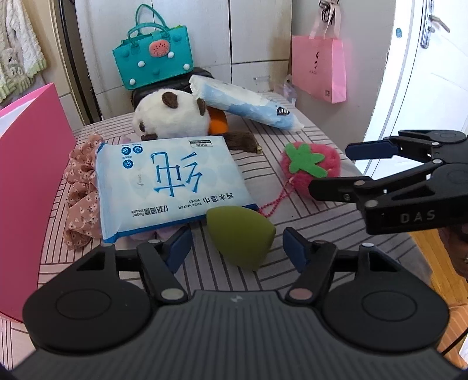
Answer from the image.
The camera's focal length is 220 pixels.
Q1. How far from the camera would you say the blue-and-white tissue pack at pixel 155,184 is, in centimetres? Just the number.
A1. 15.7

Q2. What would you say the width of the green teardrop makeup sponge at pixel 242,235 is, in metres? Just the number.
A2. 0.047

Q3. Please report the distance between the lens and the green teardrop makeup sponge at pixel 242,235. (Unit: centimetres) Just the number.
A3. 14.0

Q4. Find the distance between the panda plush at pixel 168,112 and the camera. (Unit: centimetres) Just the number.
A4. 19.1

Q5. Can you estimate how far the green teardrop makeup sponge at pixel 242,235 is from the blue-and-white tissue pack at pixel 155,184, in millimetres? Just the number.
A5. 75

